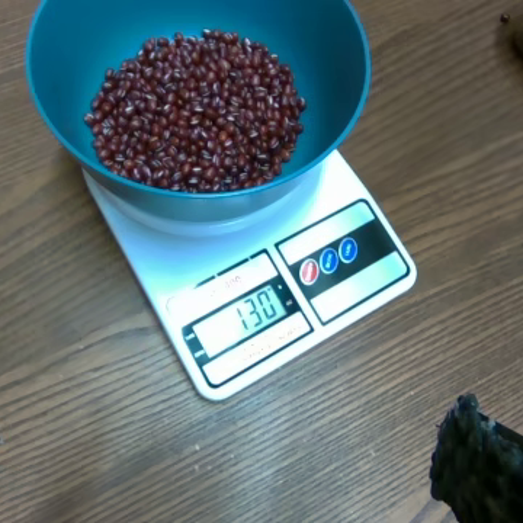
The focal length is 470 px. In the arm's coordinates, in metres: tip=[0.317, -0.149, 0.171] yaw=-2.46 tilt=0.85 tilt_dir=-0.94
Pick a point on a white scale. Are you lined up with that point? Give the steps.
White scale: at (257, 282)
Where the gripper would land if it went straight down: (202, 448)
Gap right in the picture: about 0.030 m
Gap up in the picture: about 0.089 m
Picture right, in the arm's axes = (cos(yaw), sin(yaw)) = (cos(-2.46), sin(-2.46)) = (-0.777, -0.630)
Picture up, in the arm's axes = (-sin(yaw), cos(yaw)) = (0.630, -0.777)
Move = gap right * picture right + gap up * picture up = 0.030 * (-0.777, -0.630) + 0.089 * (0.630, -0.777) = (0.033, -0.088) m
Goal = tip + move = (0.317, -0.149) + (0.033, -0.088) = (0.350, -0.237) m
Distance to move = sqrt(0.033^2 + (-0.088)^2) = 0.094 m
Lined up (within 0.02 m)? 0.094 >= 0.02, so no
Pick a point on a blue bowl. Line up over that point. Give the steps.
Blue bowl: at (90, 34)
Where the gripper would land if it went straight down: (202, 448)
Gap right in the picture: about -0.069 m
Gap up in the picture: about 0.217 m
Picture right, in the arm's axes = (cos(yaw), sin(yaw)) = (cos(-2.46), sin(-2.46)) = (-0.777, -0.630)
Picture up, in the arm's axes = (-sin(yaw), cos(yaw)) = (0.630, -0.777)
Move = gap right * picture right + gap up * picture up = -0.069 * (-0.777, -0.630) + 0.217 * (0.630, -0.777) = (0.190, -0.125) m
Goal = tip + move = (0.317, -0.149) + (0.190, -0.125) = (0.507, -0.274) m
Distance to move = sqrt(0.190^2 + (-0.125)^2) = 0.227 m
Lined up to begin with (within 0.02 m)? 0.227 >= 0.02, so no
